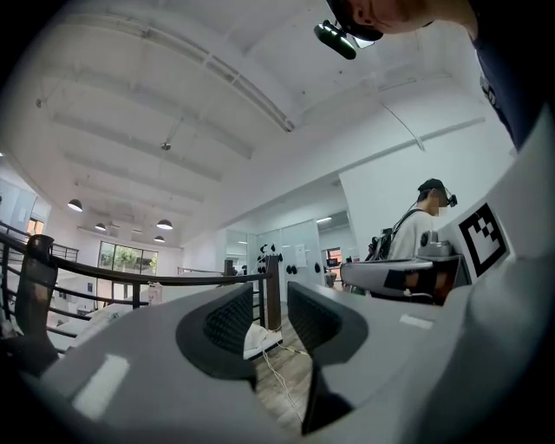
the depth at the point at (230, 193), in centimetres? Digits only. 330.3
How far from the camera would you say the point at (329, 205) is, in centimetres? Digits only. 356.3
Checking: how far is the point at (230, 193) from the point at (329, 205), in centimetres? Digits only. 275.7
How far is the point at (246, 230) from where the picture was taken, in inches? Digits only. 203.3
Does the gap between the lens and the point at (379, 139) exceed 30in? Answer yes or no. yes
